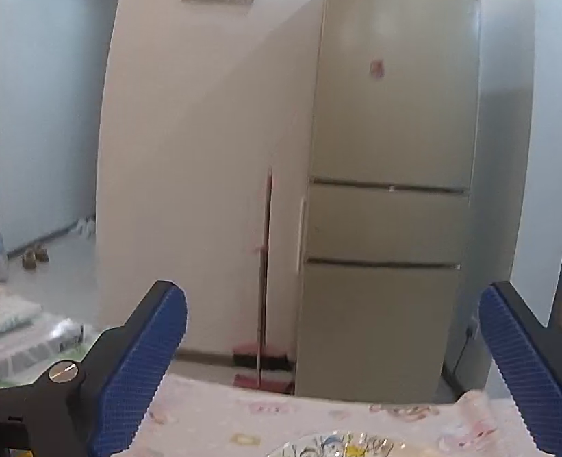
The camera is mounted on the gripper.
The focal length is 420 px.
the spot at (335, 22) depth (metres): 1.15
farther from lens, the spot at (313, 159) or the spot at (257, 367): spot at (257, 367)
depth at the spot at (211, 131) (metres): 1.71
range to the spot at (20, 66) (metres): 2.50
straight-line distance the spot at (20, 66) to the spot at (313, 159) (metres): 2.57
